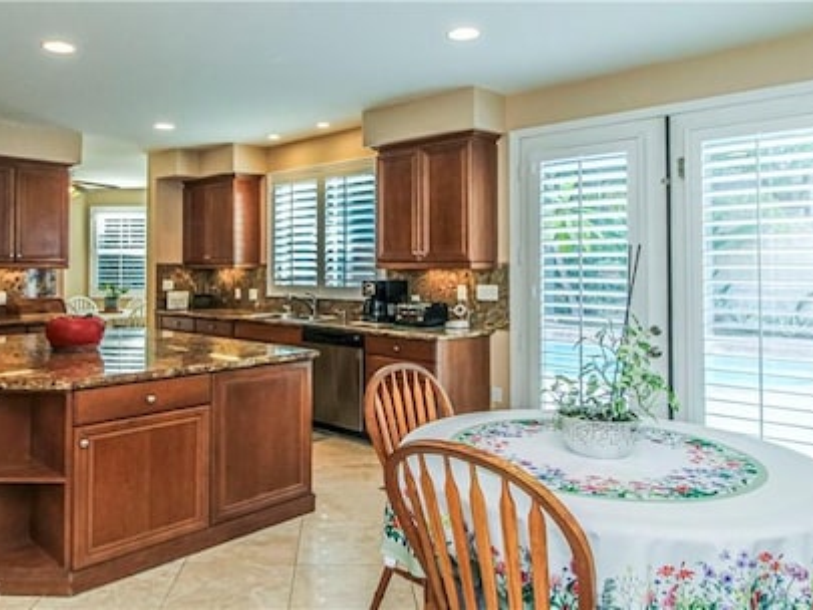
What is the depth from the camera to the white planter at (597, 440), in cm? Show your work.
Edge pixels: (558, 431), (636, 438)
Real size parallel to the image plane ≈ 22.2 cm
Apparent size = √((636 − 558)² + (438 − 431)²) = 78 px
Focal length ≈ 690 px
Depth = focal length × real size / apparent size = 690 × 22.2 / 78 = 196.4 cm
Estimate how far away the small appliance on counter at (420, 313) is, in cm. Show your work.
Edge pixels: (394, 315), (448, 314)
Real size parallel to the image plane ≈ 40.1 cm
Apparent size = √((448 − 394)² + (315 − 314)²) = 54 px
Depth = focal length × real size / apparent size = 690 × 40.1 / 54 = 512.4 cm
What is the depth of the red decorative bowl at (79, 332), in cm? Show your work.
Edge pixels: (44, 331), (105, 330)
Real size parallel to the image plane ≈ 29.9 cm
Apparent size = √((105 − 44)² + (331 − 330)²) = 61 px
Depth = focal length × real size / apparent size = 690 × 29.9 / 61 = 338.2 cm
